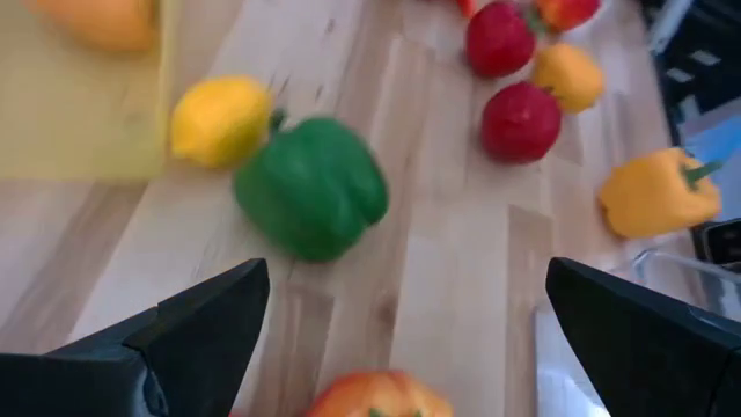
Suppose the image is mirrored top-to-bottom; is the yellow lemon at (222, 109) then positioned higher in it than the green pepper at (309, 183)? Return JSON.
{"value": "no"}

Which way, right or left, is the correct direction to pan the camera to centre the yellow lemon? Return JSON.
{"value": "left"}

